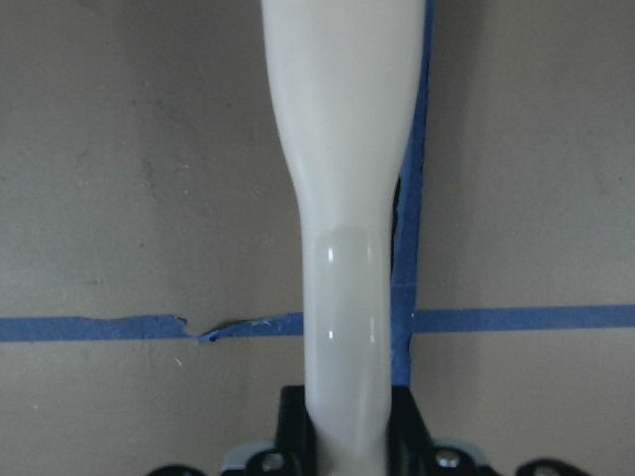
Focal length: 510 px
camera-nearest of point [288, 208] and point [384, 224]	point [384, 224]
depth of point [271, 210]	7 inches
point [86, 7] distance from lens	6 inches
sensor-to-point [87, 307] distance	8 inches
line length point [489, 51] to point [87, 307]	7 inches
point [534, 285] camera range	8 inches
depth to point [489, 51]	7 inches
